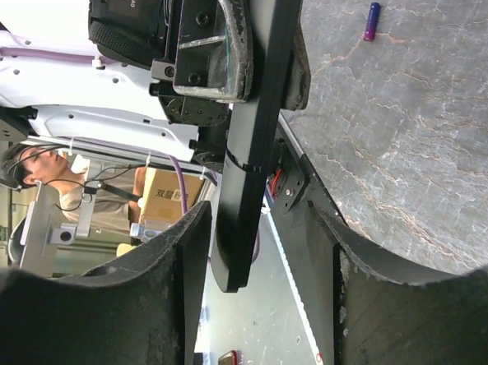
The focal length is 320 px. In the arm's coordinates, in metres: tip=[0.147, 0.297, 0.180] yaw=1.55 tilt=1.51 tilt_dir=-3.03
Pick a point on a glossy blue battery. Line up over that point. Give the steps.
Glossy blue battery: at (375, 6)
Spot straight below the gripper: (484, 251)
Error right in the image ~ -0.012 m
Error up in the image ~ 0.286 m
Image right, in the arm's axes = (cos(yaw), sin(yaw)) = (cos(1.55), sin(1.55)) = (0.021, 1.000)
Image up, in the arm's axes = (-sin(yaw), cos(yaw)) = (-1.000, 0.021)
Move = error right * image right + error up * image up = -0.012 * (0.021, 1.000) + 0.286 * (-1.000, 0.021) = (-0.286, -0.006) m
Goal = tip + move = (0.147, 0.297) + (-0.286, -0.006) = (-0.139, 0.291) m
Length of the move = sqrt((-0.286)**2 + (-0.006)**2) = 0.286 m
Already lined up (within 0.02 m)? 0.286 >= 0.02, so no
